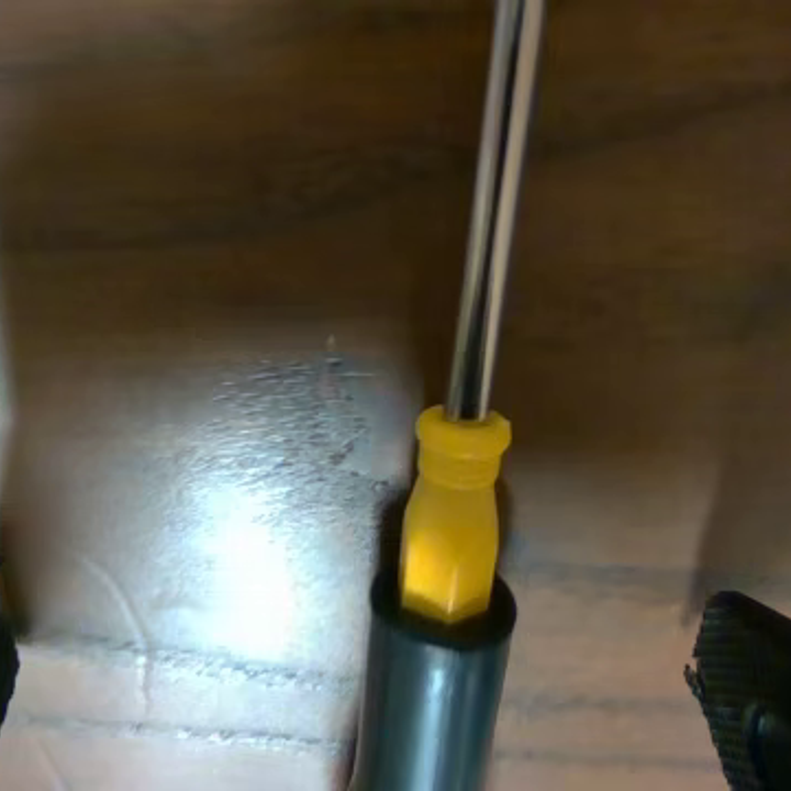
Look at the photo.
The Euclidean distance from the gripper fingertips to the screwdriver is 2.0 cm.
